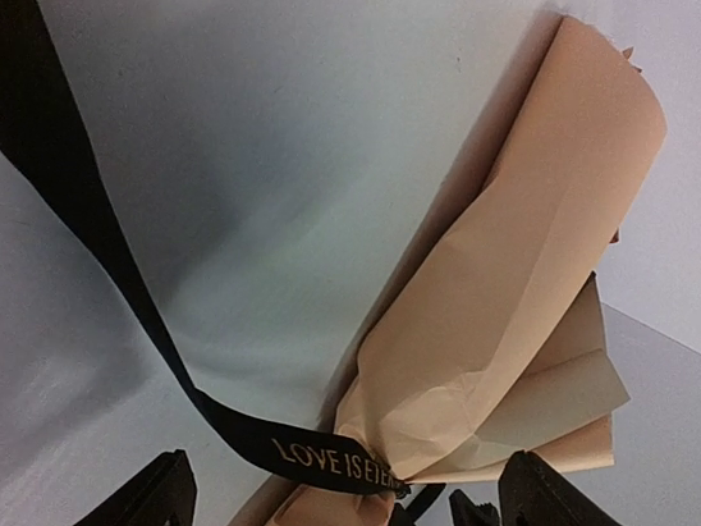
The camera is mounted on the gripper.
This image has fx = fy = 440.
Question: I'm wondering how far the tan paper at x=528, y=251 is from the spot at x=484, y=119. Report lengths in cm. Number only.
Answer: 7.7

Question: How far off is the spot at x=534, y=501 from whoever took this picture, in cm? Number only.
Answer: 7.7

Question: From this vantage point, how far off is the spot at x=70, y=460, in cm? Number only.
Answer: 9.8

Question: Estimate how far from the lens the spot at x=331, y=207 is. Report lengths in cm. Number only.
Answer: 14.4

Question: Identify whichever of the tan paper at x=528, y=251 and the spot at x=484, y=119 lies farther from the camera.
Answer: spot at x=484, y=119

